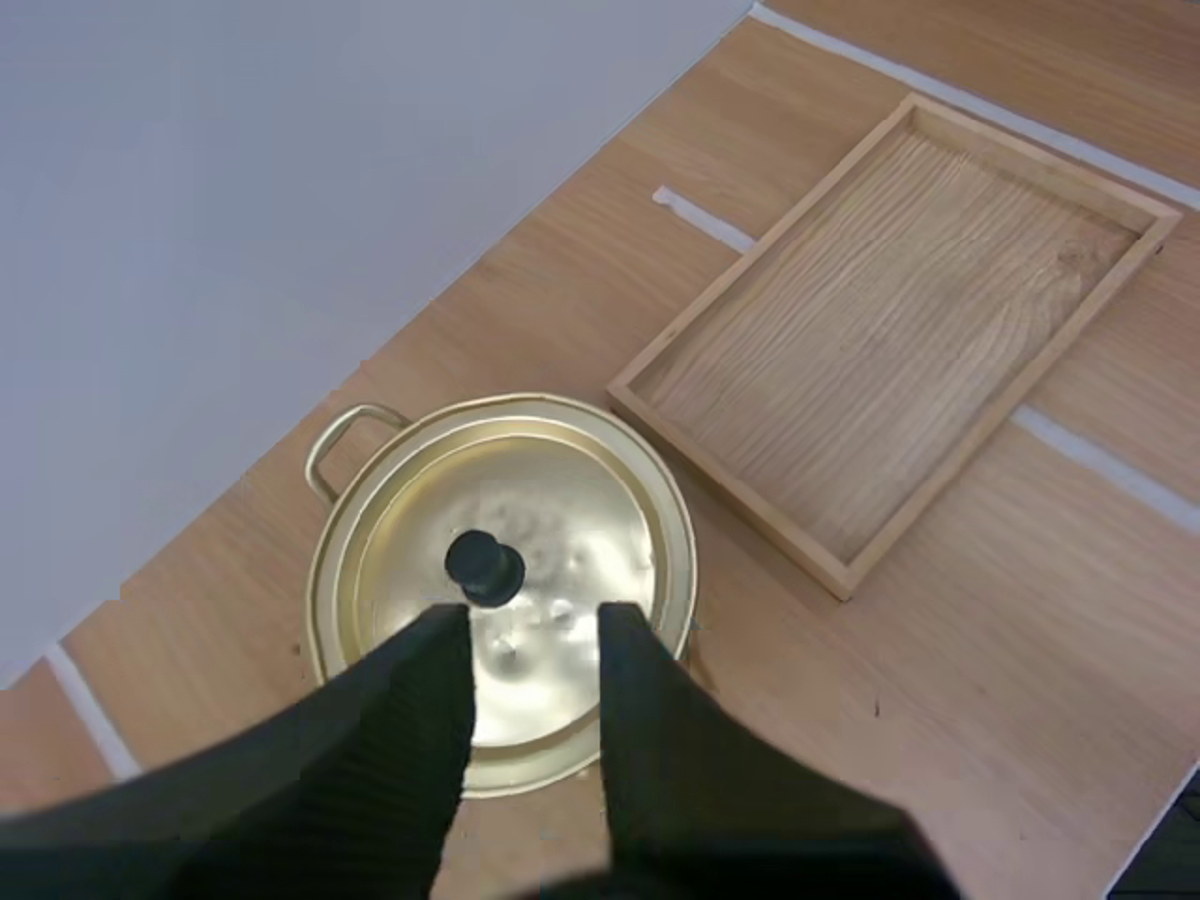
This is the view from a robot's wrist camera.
In reality, the wooden tray is 15.9cm wide.
The wooden tray has a depth from the camera of 38.0cm.
The estimated depth of the shiny gold pot from the camera is 31.5cm.
The real-world distance between the shiny gold pot at 522,507 and the wooden tray at 831,383 is approximately 17.7cm.
